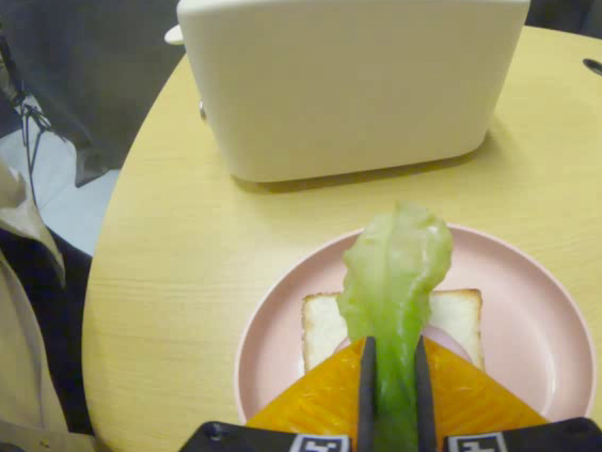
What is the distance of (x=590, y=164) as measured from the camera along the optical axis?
24.7 centimetres

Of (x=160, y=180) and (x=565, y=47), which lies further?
(x=565, y=47)

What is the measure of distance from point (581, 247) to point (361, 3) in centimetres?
25.5

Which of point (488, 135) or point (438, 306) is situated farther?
point (488, 135)

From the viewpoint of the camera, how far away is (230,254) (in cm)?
25.4

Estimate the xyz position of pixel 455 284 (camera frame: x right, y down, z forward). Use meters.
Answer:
(0.094, 0.044, 0.200)

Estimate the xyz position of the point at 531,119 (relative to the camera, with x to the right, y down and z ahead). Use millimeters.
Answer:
(233, -129, 289)

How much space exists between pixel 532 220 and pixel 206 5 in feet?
0.916

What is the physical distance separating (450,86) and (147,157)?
11.30 inches

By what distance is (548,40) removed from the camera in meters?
0.382

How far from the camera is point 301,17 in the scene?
0.140 m

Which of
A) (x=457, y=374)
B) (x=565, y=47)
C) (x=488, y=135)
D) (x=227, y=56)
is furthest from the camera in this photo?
(x=565, y=47)

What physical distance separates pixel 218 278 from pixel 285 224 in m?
0.067

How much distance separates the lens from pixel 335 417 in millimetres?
90

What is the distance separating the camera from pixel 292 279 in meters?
0.202

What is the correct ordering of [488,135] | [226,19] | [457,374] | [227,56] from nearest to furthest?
[457,374]
[226,19]
[227,56]
[488,135]

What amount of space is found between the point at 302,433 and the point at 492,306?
159 mm

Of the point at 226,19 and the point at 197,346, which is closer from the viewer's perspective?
the point at 226,19

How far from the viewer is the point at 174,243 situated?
10.53 inches

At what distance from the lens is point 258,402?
18.0 centimetres

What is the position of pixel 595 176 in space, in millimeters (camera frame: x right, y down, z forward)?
(270, -51, 239)

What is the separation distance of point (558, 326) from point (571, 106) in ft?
1.018

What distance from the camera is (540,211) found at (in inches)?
9.23
